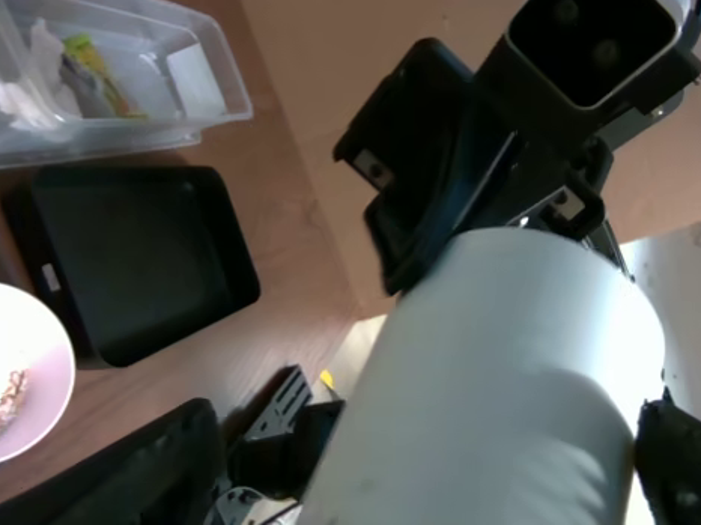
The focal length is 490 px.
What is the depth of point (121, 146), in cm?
54.0
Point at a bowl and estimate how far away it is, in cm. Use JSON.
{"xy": [0, 327], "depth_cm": 35.2}
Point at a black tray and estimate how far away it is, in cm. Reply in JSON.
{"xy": [127, 232], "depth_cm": 52.3}
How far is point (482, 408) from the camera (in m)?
0.086
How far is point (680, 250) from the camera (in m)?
3.598
